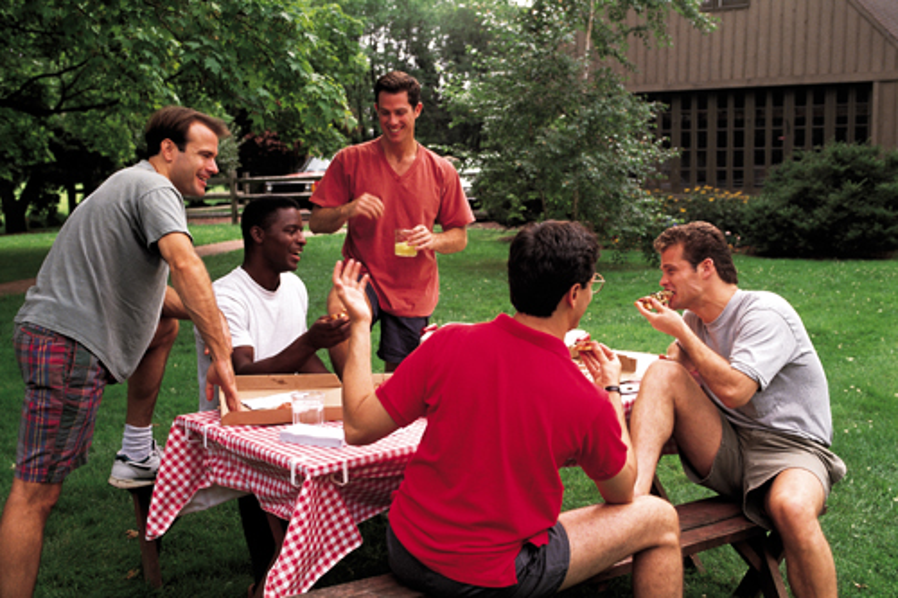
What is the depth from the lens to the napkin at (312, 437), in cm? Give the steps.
Edges: (279, 434), (344, 437)
Real span across the line of sight ≈ 20.7 cm
Span in pixels = √((344 − 279)² + (437 − 434)²) = 65 px
Focal length ≈ 800 px
Distance from the camera = focal length × real span ÷ span in pixels = 800 × 20.7 ÷ 65 = 254.8 cm
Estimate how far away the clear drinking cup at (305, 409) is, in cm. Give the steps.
Edges: (308, 390), (308, 424)
Real span across the line of sight ≈ 11.6 cm
Span in pixels = 424 − 390 = 34 px
Distance from the camera = focal length × real span ÷ span in pixels = 800 × 11.6 ÷ 34 = 272.9 cm
